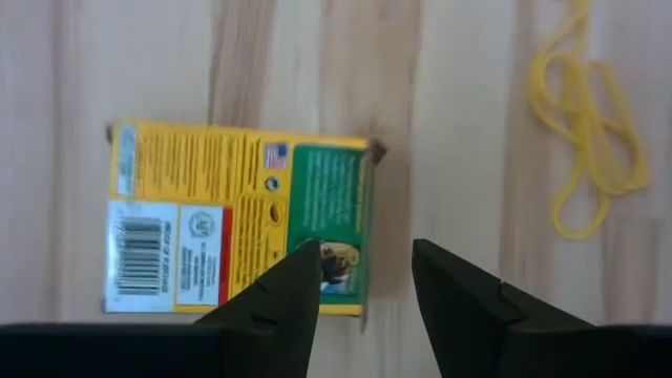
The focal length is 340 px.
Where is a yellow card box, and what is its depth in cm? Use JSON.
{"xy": [227, 193], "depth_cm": 13.0}
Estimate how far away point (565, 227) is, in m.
0.165
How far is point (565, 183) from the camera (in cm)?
16.4
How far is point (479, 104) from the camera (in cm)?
15.5
